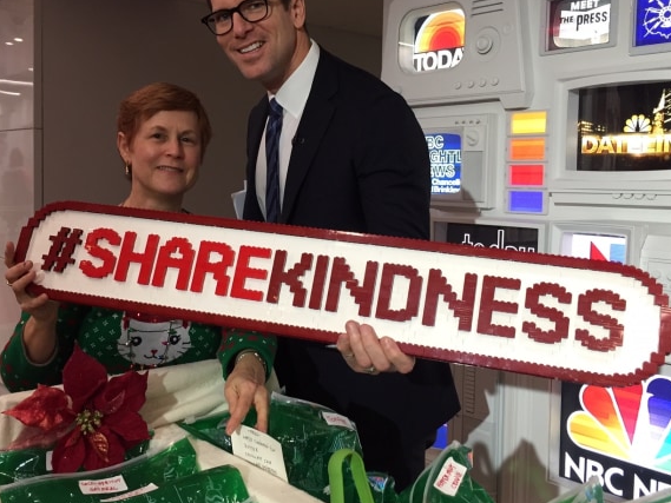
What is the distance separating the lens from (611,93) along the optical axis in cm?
240

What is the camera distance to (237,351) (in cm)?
119

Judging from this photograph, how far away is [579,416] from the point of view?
252 cm

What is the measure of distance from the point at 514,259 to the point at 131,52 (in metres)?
4.00

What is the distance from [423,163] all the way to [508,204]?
4.31 feet

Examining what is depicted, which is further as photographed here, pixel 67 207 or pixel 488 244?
pixel 488 244

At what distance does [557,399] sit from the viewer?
257cm

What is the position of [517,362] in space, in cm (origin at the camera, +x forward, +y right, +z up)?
(104, 27, -17)

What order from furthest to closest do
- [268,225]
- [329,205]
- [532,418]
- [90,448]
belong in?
[532,418] → [329,205] → [268,225] → [90,448]

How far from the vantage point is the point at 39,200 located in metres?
4.12

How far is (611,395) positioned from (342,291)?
1651mm

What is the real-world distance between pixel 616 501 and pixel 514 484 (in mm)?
411

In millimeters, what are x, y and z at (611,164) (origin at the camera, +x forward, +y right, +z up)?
(2411, 955, 304)

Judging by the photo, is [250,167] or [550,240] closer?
[250,167]

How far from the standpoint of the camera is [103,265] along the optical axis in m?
1.29

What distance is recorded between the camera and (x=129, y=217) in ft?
4.24

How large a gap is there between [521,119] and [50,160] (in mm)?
2914

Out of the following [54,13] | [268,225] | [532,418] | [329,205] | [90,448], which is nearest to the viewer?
[90,448]

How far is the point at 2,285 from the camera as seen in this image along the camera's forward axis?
433cm

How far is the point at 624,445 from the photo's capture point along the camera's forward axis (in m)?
2.42

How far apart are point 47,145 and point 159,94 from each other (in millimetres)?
3002

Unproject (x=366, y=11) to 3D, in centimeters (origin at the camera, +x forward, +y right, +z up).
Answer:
(501, 23, 178)
